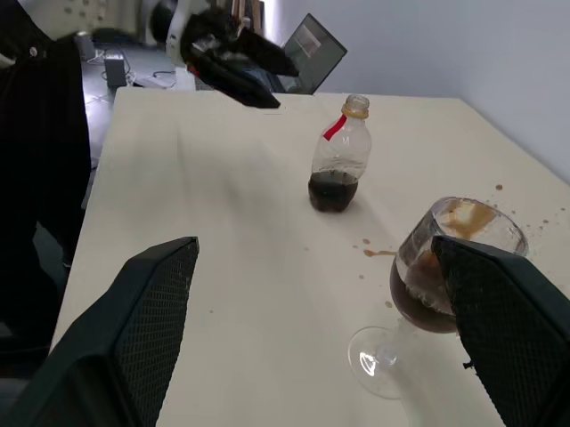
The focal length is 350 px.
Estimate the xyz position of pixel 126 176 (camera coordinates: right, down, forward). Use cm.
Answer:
(-20.5, -5.1, 46.0)

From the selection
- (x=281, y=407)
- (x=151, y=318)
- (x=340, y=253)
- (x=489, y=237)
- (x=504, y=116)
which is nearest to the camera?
(x=151, y=318)

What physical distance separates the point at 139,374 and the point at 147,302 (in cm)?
1.3

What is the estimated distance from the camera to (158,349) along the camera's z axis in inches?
2.82

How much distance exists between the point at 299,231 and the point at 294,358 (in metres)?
0.160

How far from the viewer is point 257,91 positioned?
0.328 m

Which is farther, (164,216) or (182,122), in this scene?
(182,122)

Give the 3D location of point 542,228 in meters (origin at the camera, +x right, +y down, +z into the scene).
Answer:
(0.376, 0.018, 0.509)

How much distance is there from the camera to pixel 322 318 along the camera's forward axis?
0.345 m

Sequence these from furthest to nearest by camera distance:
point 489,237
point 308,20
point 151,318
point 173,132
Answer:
point 308,20 > point 173,132 > point 489,237 > point 151,318

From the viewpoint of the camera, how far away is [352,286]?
14.90 inches

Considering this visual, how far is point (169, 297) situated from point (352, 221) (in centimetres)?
39.6

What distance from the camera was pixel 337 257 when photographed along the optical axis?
16.03 inches

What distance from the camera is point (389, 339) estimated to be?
1.111 ft

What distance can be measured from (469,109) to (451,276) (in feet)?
2.771

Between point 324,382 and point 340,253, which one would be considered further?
point 340,253

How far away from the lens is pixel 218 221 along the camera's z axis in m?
0.423

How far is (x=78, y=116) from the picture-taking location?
0.755 m

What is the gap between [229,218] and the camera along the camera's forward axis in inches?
16.91

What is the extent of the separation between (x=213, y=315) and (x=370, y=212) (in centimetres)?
25.6

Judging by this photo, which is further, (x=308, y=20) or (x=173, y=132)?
(x=308, y=20)

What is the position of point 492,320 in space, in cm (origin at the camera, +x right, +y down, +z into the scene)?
(4.6, 2.3, 7.7)

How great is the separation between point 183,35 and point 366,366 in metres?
0.335
